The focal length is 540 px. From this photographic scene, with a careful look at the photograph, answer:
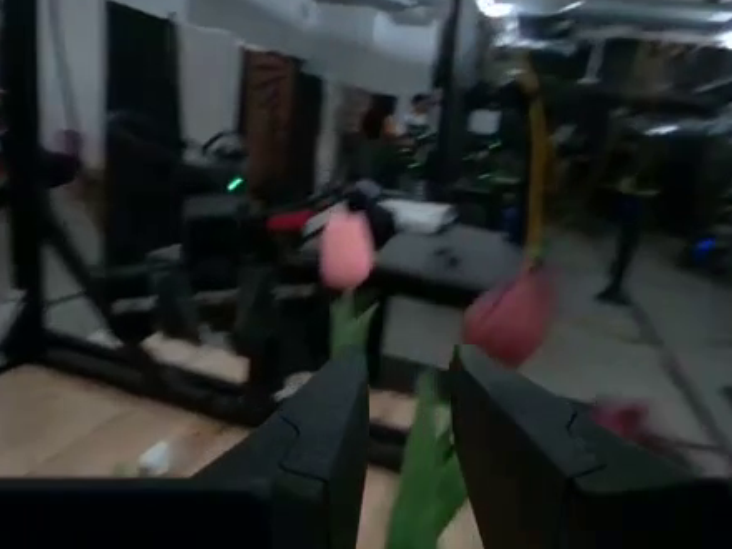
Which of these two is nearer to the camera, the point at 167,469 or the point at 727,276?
the point at 167,469

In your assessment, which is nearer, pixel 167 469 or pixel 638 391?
pixel 167 469

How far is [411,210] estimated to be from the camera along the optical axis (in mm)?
1433

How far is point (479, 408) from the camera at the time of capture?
3.35 inches

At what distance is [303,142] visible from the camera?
5.193 meters

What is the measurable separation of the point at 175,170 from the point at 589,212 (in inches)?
206.30

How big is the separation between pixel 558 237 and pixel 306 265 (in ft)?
16.931

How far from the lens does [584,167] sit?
5118 millimetres

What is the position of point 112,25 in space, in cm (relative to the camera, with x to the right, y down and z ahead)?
(-144.4, -141.5, 300.9)

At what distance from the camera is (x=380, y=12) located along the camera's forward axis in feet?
17.333

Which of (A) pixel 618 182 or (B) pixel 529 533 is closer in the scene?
(B) pixel 529 533

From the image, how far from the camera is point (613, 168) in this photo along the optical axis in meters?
5.052

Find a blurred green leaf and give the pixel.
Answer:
(425, 461)

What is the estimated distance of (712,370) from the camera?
3.359 metres

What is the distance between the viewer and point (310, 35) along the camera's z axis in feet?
17.479

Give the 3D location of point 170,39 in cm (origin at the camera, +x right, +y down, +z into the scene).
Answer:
(-126.0, -151.7, 342.0)

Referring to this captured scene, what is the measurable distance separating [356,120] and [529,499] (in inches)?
223.67

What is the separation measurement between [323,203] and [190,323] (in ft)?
1.152
